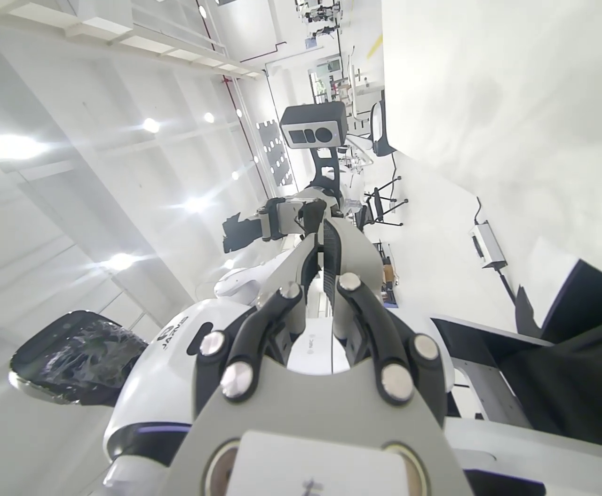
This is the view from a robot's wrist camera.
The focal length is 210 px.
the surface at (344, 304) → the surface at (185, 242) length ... 5.265 meters
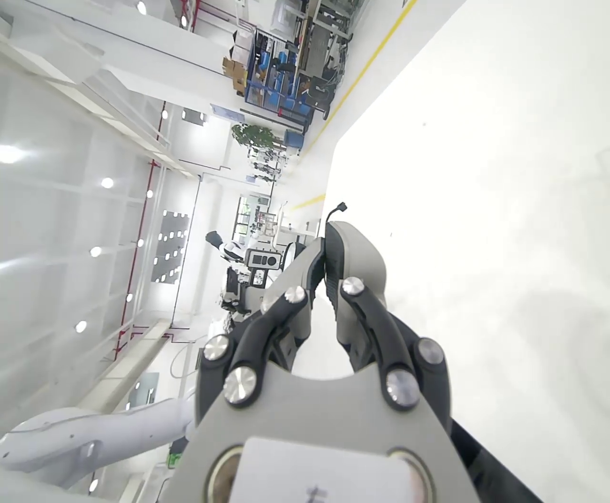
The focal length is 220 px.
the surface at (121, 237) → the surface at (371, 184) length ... 7.435 meters
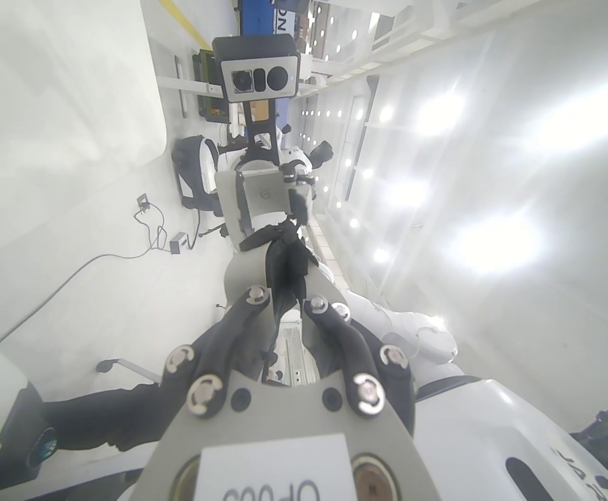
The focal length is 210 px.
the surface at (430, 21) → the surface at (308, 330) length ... 6.090 meters
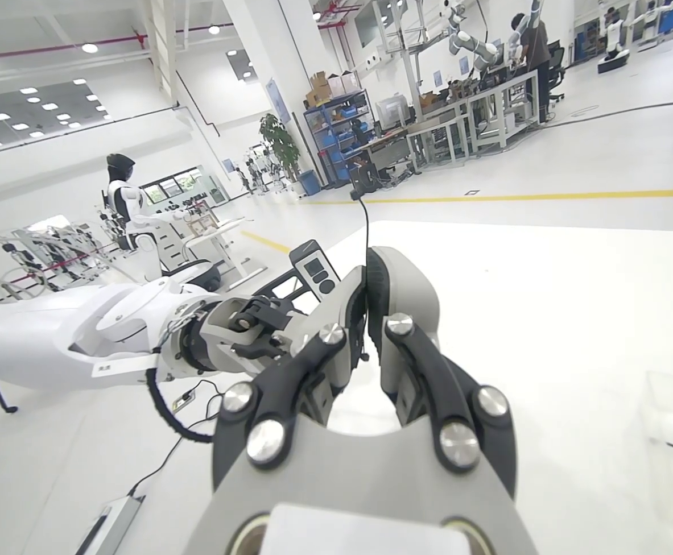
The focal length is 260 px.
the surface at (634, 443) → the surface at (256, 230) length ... 4.904 meters
